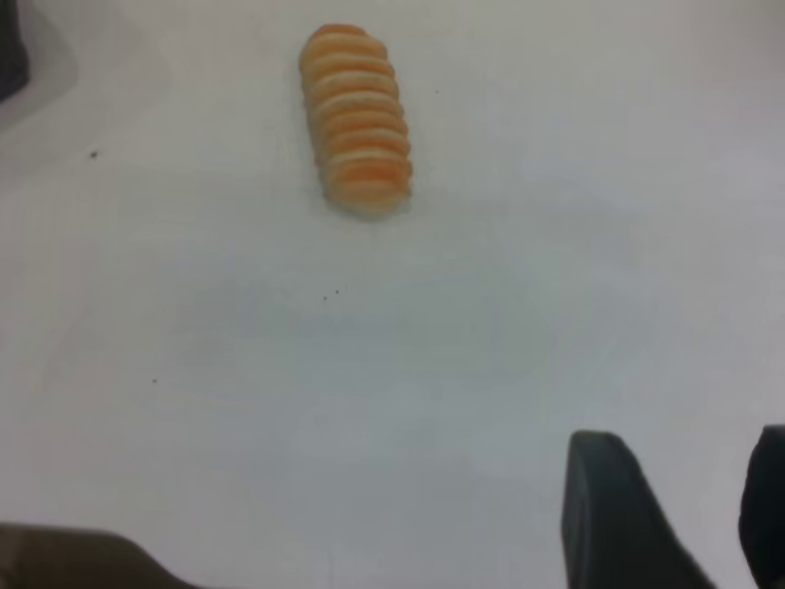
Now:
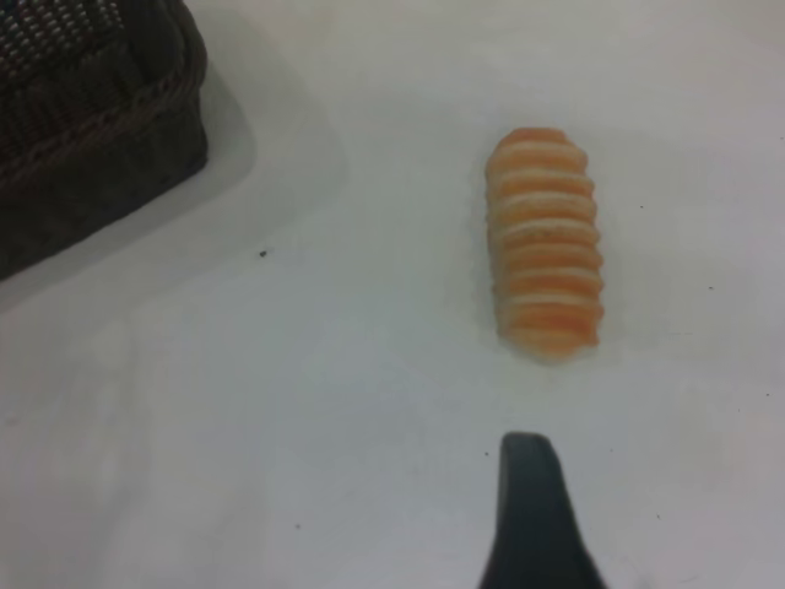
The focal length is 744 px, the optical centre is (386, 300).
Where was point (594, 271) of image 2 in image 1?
[401, 135]
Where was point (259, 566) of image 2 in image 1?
[121, 421]
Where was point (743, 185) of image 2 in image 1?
[516, 68]
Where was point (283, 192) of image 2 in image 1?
[109, 99]
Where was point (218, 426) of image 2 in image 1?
[66, 307]
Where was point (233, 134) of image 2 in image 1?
[53, 52]
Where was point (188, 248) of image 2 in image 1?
[16, 155]
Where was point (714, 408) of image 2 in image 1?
[509, 239]
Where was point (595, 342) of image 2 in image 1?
[408, 194]
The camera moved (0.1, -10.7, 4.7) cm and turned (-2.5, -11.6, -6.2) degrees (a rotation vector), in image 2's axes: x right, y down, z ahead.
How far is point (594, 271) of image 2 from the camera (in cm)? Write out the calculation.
Match in image 1: (401, 135)
Lens distortion: small
With the camera's turn undone = (401, 135) rotated by (2.5, 11.6, 6.2) degrees = (576, 107)
Disparity in y = 107 - 271 = -164 px
Pixels from centre = 107 - 300 = -193 px
Depth = (focal length * move down - pixels from centre * move ahead) / disparity = (744 * (-10.7) - (-193) * 4.7) / (-164) = (-7960.8 - (-907.1)) / (-164) = -7053.7 / (-164) = 43.0 cm
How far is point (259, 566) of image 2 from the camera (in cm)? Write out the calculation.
Match in image 1: (121, 421)
Lens distortion: small
With the camera's turn undone = (121, 421) rotated by (2.5, 11.6, 6.2) degrees = (273, 363)
Disparity in y = 363 - 566 = -203 px
Pixels from centre = 363 - 300 = 63 px
Depth = (focal length * move down - pixels from centre * move ahead) / disparity = (744 * (-10.7) - 63 * 4.7) / (-203) = (-7960.8 - 296.1) / (-203) = -8256.9 / (-203) = 40.7 cm
